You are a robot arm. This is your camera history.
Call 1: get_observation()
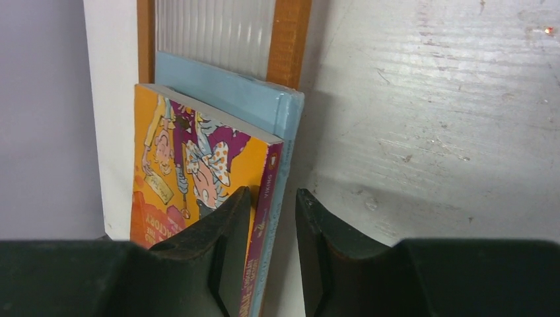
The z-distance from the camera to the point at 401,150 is 145 mm.
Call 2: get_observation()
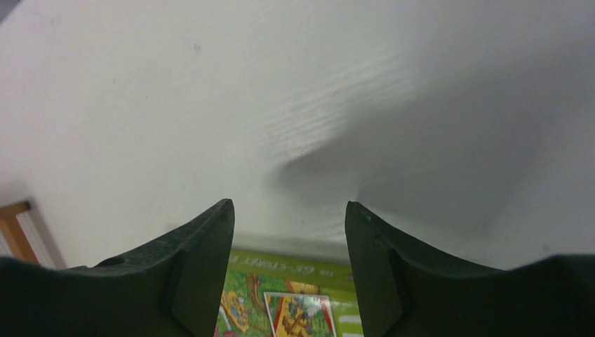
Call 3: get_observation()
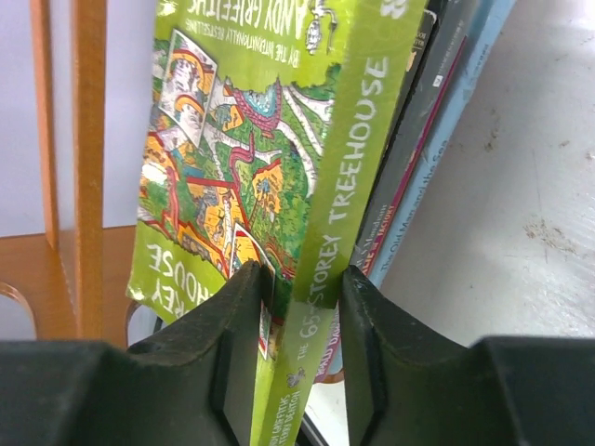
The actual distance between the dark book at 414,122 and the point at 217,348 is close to 108 mm.
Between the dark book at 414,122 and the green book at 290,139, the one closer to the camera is the green book.
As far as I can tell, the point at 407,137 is 148 mm from the camera.
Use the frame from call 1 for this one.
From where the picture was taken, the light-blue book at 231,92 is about 168 mm away.
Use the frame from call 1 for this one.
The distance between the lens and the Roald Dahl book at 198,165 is 178 mm.
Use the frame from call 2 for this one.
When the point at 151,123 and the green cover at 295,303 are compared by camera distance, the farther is the point at 151,123.
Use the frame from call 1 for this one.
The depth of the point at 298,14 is 146 mm.
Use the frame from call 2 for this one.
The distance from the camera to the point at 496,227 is 133 mm.
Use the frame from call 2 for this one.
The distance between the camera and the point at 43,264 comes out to 279 mm.
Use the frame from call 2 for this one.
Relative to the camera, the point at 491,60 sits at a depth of 117 mm.
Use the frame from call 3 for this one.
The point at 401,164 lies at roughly 154 mm from the camera.
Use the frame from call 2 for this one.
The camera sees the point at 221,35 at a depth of 156 mm.
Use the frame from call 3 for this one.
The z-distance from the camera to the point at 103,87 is 138 mm.
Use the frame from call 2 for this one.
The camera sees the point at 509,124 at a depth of 121 mm.
